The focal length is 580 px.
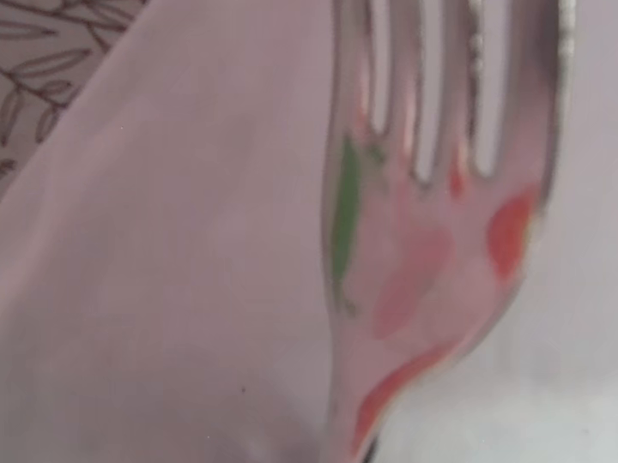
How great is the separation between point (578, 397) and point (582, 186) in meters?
0.035

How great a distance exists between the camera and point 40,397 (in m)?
0.086

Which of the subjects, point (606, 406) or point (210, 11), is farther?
point (606, 406)

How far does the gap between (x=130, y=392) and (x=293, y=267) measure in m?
0.031

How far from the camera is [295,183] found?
0.253ft

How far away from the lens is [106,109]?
71mm

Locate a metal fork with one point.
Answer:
(439, 233)

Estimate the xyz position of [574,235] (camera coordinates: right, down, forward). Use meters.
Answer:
(0.038, 0.000, 0.082)

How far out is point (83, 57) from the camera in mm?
69

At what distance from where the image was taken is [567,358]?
91 mm

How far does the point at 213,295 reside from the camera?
82 mm

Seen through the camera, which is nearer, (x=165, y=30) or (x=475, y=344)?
(x=165, y=30)

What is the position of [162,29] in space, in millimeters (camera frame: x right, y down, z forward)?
(-18, -23, 68)

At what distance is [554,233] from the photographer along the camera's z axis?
0.269 feet

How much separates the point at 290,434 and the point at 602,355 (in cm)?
5.0

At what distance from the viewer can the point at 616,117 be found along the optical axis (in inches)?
2.97

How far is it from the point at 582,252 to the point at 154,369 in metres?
0.064

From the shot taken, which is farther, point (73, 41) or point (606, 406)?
point (606, 406)
